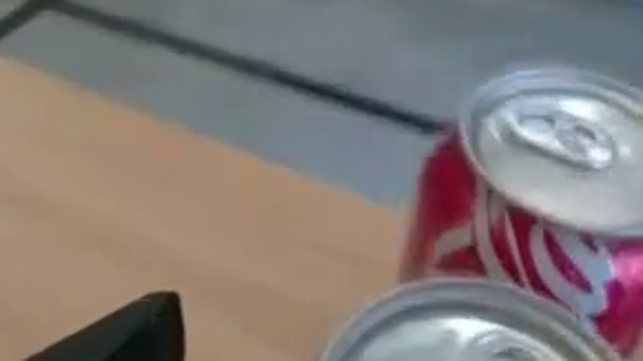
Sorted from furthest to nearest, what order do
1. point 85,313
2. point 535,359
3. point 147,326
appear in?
point 85,313, point 535,359, point 147,326

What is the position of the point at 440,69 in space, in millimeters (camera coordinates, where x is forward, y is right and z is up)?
(2064, 343, 317)

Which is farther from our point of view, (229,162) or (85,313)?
(229,162)

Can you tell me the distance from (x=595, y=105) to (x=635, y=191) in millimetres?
28

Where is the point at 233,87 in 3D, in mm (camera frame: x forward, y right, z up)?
(1939, -228, 246)

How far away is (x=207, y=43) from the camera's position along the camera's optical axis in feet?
6.780

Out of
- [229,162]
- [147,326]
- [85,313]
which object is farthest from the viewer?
[229,162]

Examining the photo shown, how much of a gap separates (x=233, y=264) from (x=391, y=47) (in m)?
1.902

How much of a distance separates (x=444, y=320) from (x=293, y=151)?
5.453 ft

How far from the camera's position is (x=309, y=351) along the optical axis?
10.06 inches

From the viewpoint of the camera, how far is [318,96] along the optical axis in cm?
193.3

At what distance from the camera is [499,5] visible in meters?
2.339

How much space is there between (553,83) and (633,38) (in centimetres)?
232.3

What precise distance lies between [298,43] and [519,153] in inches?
78.41

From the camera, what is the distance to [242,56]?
2036mm

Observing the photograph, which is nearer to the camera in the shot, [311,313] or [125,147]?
[311,313]

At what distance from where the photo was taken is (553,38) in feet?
7.282

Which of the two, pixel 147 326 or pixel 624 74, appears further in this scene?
pixel 624 74

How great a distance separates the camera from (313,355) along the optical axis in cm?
25.5

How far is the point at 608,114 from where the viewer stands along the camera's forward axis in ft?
0.535

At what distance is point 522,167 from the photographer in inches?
5.92

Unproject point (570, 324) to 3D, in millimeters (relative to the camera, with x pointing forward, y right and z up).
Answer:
(118, 42, -24)
